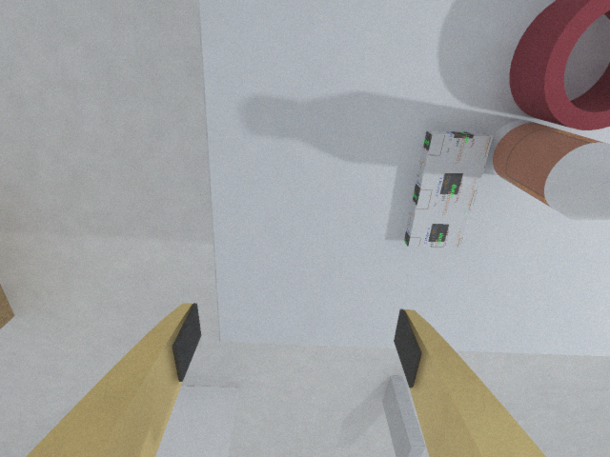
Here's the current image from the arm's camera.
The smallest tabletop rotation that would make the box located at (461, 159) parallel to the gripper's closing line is 90 deg.
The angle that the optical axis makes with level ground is 61 deg.
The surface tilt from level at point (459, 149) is 0 deg.
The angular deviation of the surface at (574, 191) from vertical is 27 deg.
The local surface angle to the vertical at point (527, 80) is 0 deg.
